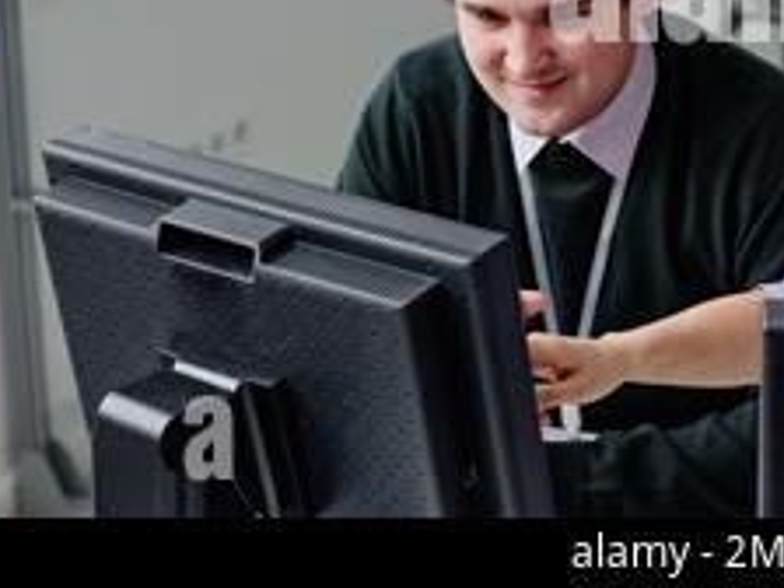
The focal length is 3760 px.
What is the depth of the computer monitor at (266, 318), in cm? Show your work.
Edge pixels: (60, 324), (520, 324)
Real size ≈ 27.2 cm
Size in pixels = 520 − 60 = 460 px
Distance from the camera = focal length × real size ÷ size in pixels = 3760 × 27.2 ÷ 460 = 222.3 cm
